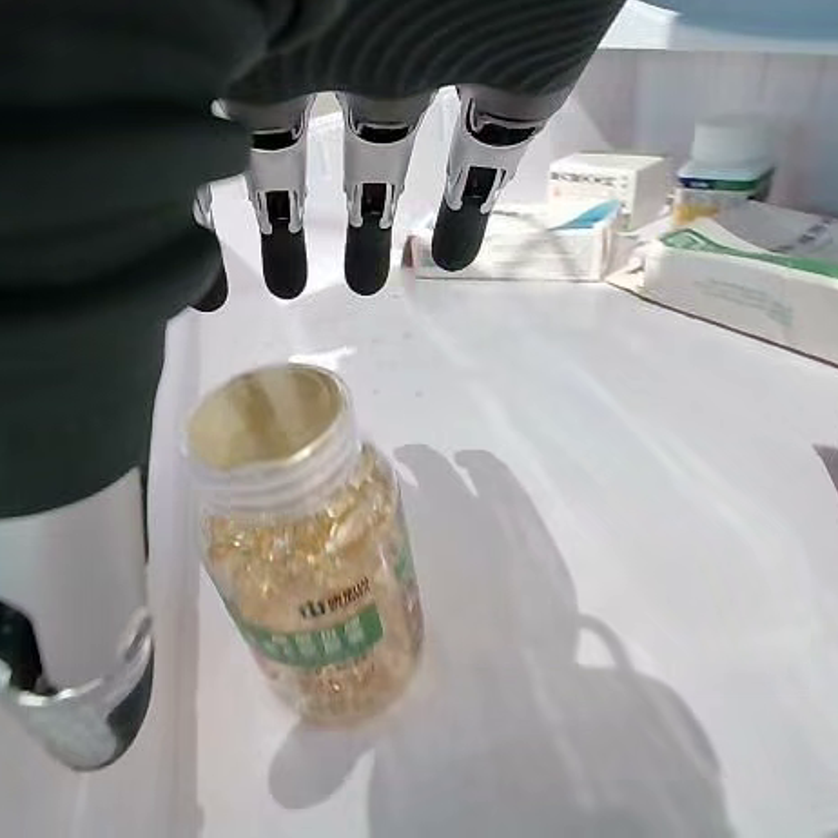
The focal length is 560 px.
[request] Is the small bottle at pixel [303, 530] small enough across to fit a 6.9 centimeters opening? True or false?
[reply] True
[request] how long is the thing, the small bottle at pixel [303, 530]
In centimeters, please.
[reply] 10.3 centimeters
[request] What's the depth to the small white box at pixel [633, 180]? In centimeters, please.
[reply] 36.5 centimeters
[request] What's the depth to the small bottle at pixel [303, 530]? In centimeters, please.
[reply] 12.9 centimeters
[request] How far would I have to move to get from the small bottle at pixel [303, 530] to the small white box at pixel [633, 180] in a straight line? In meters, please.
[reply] 0.357 meters
